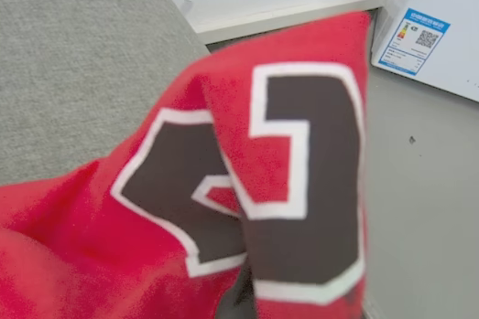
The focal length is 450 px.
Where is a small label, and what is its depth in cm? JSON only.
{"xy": [419, 33], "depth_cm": 72.5}
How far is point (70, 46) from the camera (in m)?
0.20
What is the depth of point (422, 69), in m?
0.78
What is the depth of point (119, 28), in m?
0.22
